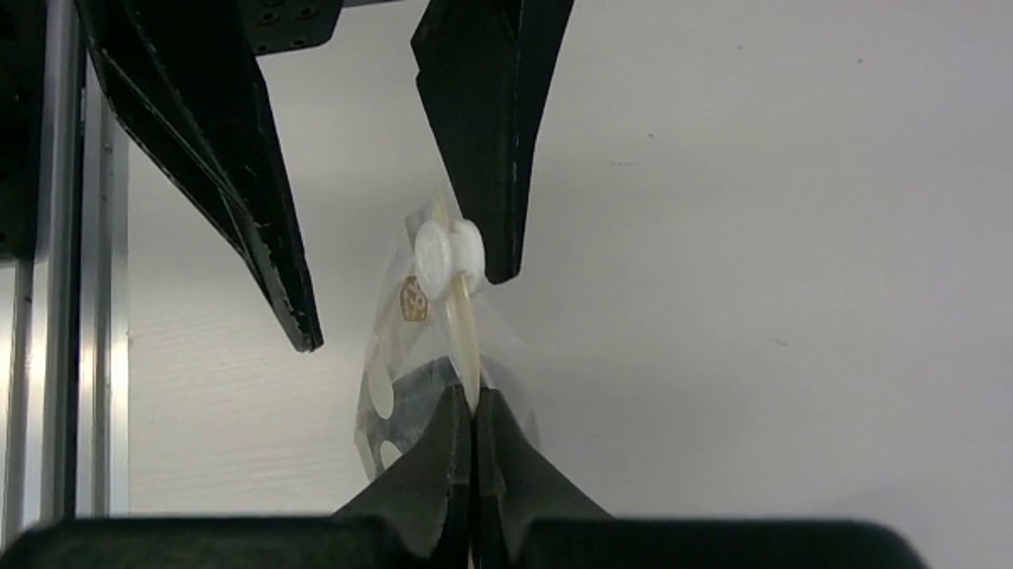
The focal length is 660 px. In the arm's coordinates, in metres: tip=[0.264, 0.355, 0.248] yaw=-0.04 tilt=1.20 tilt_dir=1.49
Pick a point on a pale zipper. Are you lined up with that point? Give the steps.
Pale zipper: pixel (465, 327)
Spot straight below the gripper: (435, 486)
Error right in the image ≈ -0.004 m
Error up in the image ≈ 0.014 m
Image right, in the arm's axes = (cos(yaw), sin(yaw)) = (cos(-0.04), sin(-0.04)) = (0.999, -0.040)
Image up, in the arm's axes = (-sin(yaw), cos(yaw)) = (0.040, 0.999)
Move = error right · image right + error up · image up = -0.004 · (0.999, -0.040) + 0.014 · (0.040, 0.999) = (-0.003, 0.014) m
Goal = tip + move = (0.264, 0.355) + (-0.003, 0.014) = (0.261, 0.369) m
Distance to move = √((-0.003)² + 0.014²) = 0.014 m
Lined up (within 0.02 m)? 0.014 < 0.02, so yes
